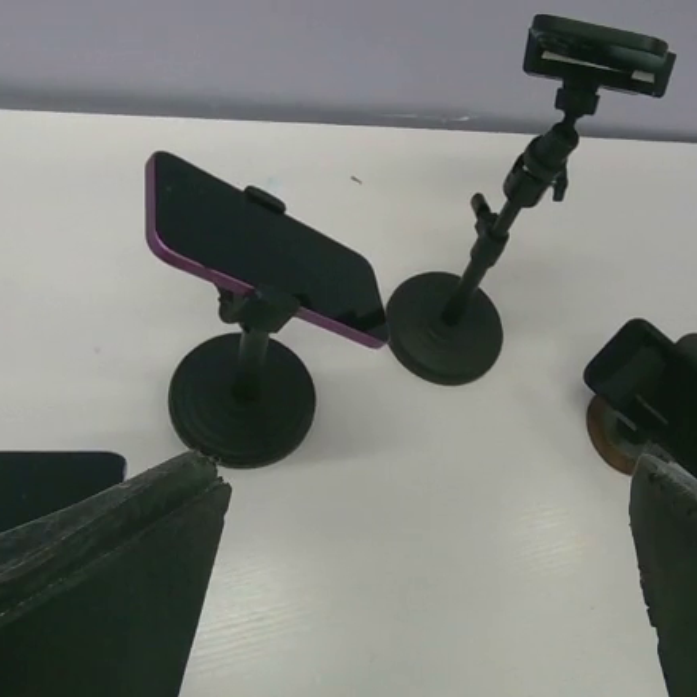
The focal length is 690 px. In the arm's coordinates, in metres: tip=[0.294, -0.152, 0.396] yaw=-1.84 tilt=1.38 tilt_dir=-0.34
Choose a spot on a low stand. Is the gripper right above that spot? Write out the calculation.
Low stand: at (240, 388)
Spot straight below the gripper: (266, 654)
Offset right in the picture ≈ -0.044 m
Offset up in the picture ≈ 0.183 m
Picture right, in the arm's axes = (cos(yaw), sin(yaw)) = (cos(-1.84), sin(-1.84)) = (-0.266, -0.964)
Picture up, in the arm's axes = (-sin(yaw), cos(yaw)) = (0.964, -0.266)
Move = offset right × picture right + offset up × picture up = -0.044 × (-0.266, -0.964) + 0.183 × (0.964, -0.266) = (0.188, -0.006) m
Goal = tip + move = (0.294, -0.152) + (0.188, -0.006) = (0.482, -0.158) m
Distance to move = √(0.188² + (-0.006)²) = 0.188 m
Lined up (within 0.02 m)? 0.188 ≥ 0.02, so no
